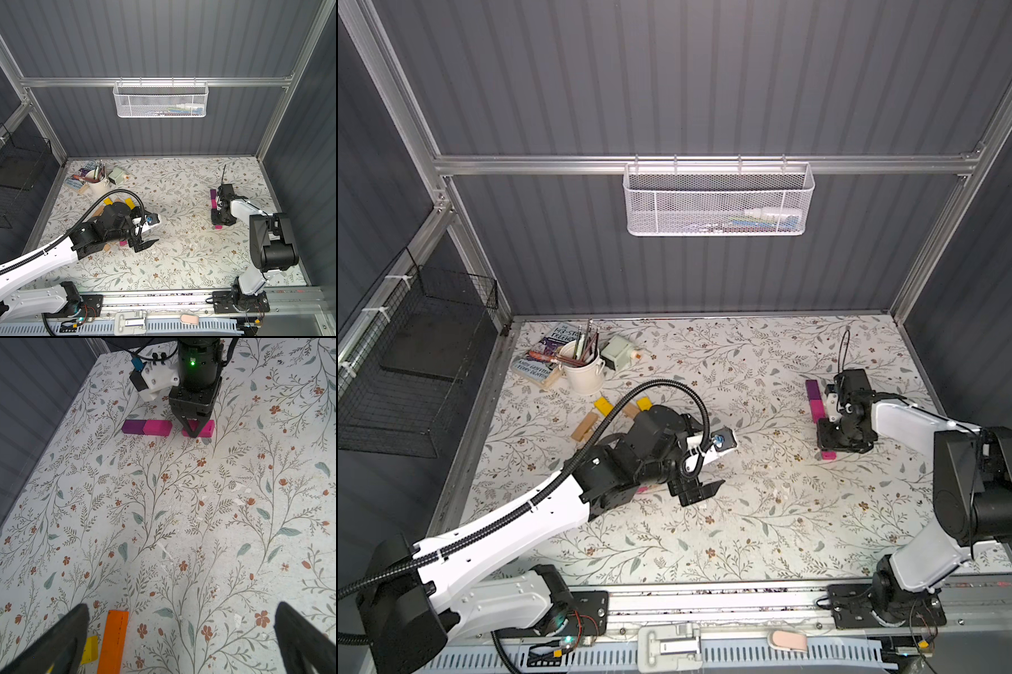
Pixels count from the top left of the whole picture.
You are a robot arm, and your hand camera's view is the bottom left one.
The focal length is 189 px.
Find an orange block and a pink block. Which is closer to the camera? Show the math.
Orange block: at (113, 640), depth ≈ 26.9 cm
Pink block: at (157, 427), depth ≈ 40.1 cm
Depths: 26.9 < 40.1
Closer: orange block
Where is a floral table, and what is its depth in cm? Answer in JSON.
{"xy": [202, 527], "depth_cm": 30.6}
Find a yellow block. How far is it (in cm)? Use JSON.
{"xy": [90, 649], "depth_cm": 27.4}
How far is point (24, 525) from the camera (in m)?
0.433
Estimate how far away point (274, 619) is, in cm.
23.5
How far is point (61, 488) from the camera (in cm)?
44.4
